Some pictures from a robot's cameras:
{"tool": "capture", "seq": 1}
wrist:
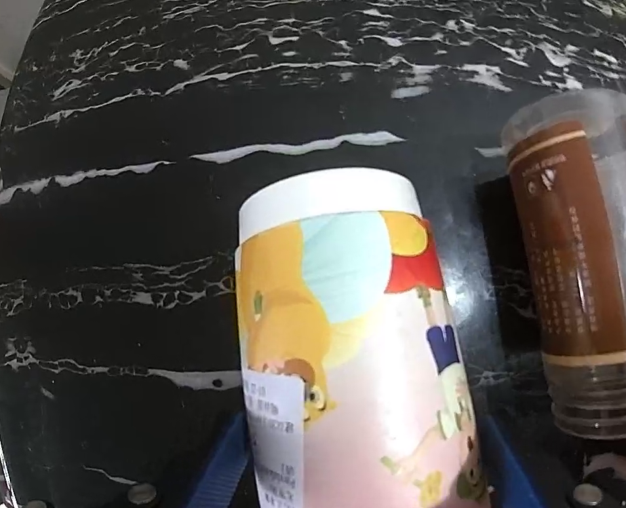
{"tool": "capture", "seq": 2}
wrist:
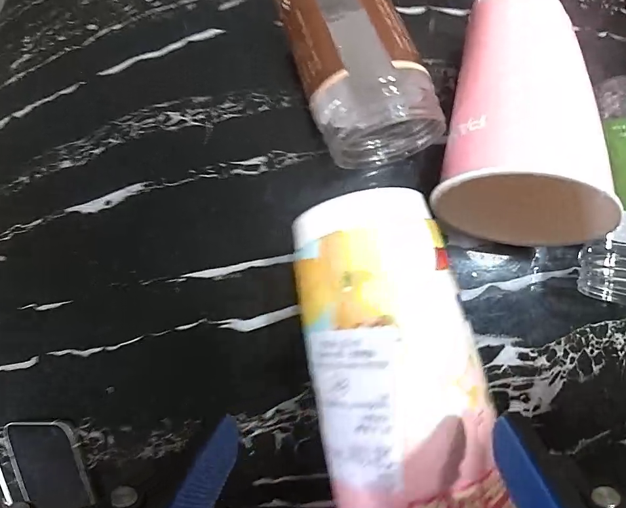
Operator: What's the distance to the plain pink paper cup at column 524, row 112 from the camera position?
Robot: Its depth is about 5.4 inches.
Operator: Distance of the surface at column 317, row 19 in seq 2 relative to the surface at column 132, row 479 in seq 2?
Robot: It's about 10.7 inches.
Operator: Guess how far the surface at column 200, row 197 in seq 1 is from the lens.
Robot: I'd say 6.9 inches.
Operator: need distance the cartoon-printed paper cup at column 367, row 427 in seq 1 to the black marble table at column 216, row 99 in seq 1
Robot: Just about 6.3 inches.
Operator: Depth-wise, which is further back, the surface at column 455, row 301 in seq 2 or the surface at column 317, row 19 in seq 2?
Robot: The surface at column 317, row 19 in seq 2 sits farther back.
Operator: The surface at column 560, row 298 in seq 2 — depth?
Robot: Maybe 7.9 inches.
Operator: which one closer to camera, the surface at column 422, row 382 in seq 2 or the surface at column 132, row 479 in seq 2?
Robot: The surface at column 422, row 382 in seq 2.
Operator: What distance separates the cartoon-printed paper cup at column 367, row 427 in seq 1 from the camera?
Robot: 3.4 inches from the camera.
